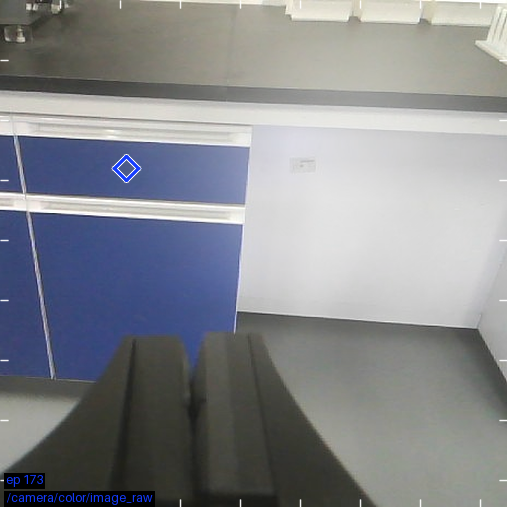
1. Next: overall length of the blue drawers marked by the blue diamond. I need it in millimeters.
379
